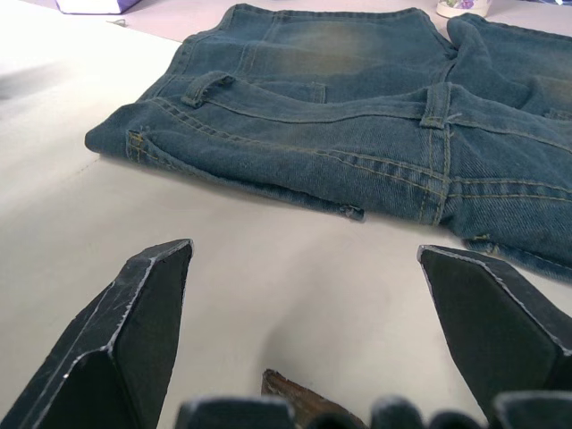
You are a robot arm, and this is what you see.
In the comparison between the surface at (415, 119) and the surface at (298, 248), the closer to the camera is the surface at (298, 248).
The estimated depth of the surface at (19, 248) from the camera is 19 centimetres.
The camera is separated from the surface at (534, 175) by 19 centimetres.
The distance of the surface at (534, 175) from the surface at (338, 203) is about 11 centimetres.
